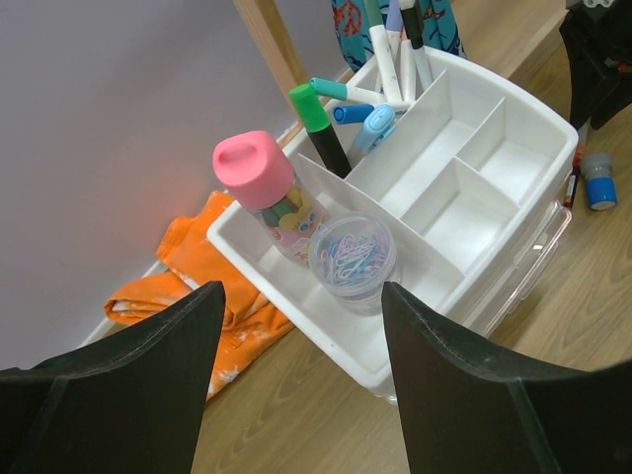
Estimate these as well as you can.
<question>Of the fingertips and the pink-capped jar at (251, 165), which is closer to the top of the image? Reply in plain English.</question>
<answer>The pink-capped jar at (251, 165) is nearer the top of the image than the fingertips.</answer>
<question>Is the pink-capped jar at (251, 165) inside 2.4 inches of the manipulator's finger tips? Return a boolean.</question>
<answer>false</answer>
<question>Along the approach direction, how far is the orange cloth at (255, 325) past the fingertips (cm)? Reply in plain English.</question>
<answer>Projected onto the approach axis, the distance from the fingertips to the orange cloth at (255, 325) comes to 16.8 centimetres.</answer>
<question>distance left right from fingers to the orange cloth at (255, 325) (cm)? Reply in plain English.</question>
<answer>To line the gripper up with the orange cloth at (255, 325), it needs to move 8.0 centimetres left.</answer>
